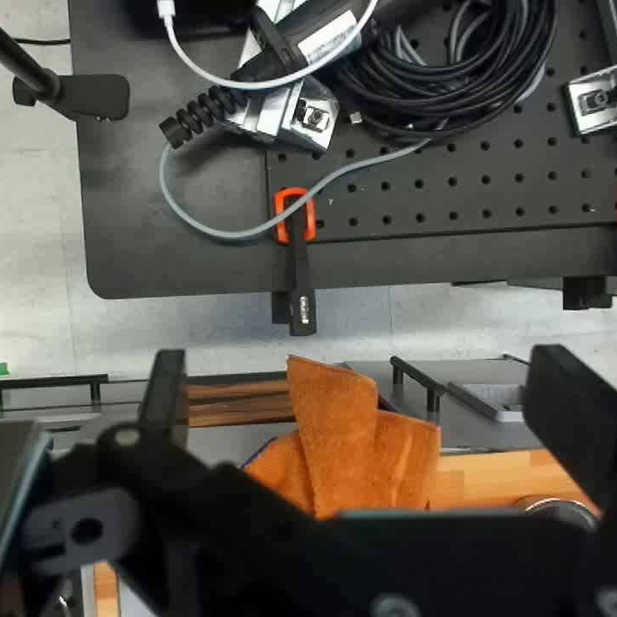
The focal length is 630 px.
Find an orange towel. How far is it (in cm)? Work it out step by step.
Location: (361, 446)
Opposite edges: (296, 428), (438, 484)
Apparent size = √((438 − 296)² + (484 − 428)²) = 153 px
Physical size ≈ 16.3 cm
Depth = focal length × physical size ÷ apparent size = 630 × 16.3 ÷ 153 = 67.1 cm
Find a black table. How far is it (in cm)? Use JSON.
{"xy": [188, 266], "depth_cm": 58.0}
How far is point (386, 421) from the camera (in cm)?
70.6
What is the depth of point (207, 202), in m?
0.575
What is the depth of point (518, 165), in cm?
54.0
